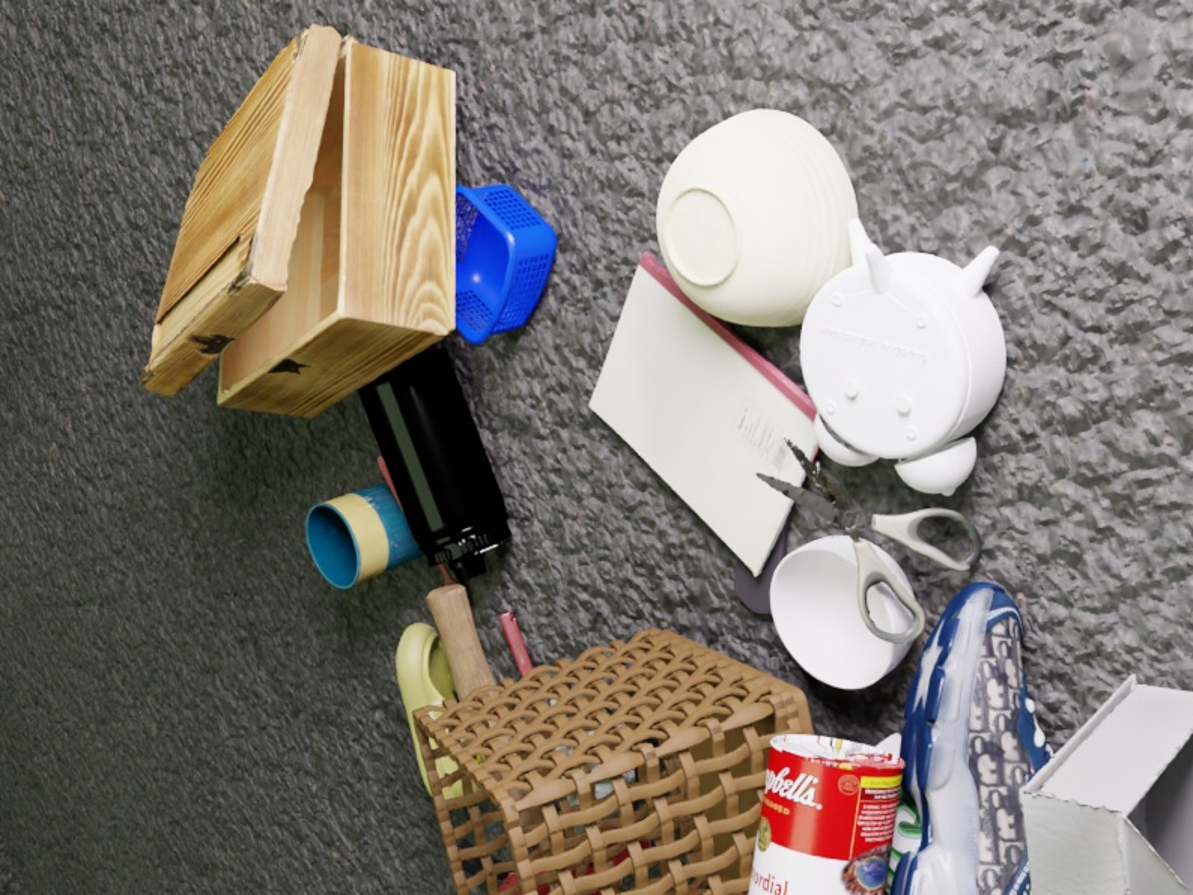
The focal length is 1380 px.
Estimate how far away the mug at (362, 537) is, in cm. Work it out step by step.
Edges: (311, 557), (404, 515)
Physical span across the line of sight ~ 9.7 cm
Apparent span = sqrt((404 - 311)**2 + (557 - 515)**2) = 102 px
Distance from the camera = focal length * physical span / apparent span = 1380 * 9.7 / 102 = 131.2 cm
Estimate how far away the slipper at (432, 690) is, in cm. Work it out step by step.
Edges: (412, 623), (451, 795)
Physical span across the line of sight ~ 16.9 cm
Apparent span = sqrt((451 - 412)**2 + (795 - 623)**2) = 176 px
Distance from the camera = focal length * physical span / apparent span = 1380 * 16.9 / 176 = 132.5 cm
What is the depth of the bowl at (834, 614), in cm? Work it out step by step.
Edges: (840, 535), (840, 689)
Physical span across the line of sight ~ 10.7 cm
Apparent span = 689 - 535 = 154 px
Distance from the camera = focal length * physical span / apparent span = 1380 * 10.7 / 154 = 95.9 cm
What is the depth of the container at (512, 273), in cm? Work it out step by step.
Edges: (482, 186), (482, 342)
Physical span across the line of sight ~ 12.7 cm
Apparent span = 342 - 186 = 156 px
Distance from the camera = focal length * physical span / apparent span = 1380 * 12.7 / 156 = 112.3 cm
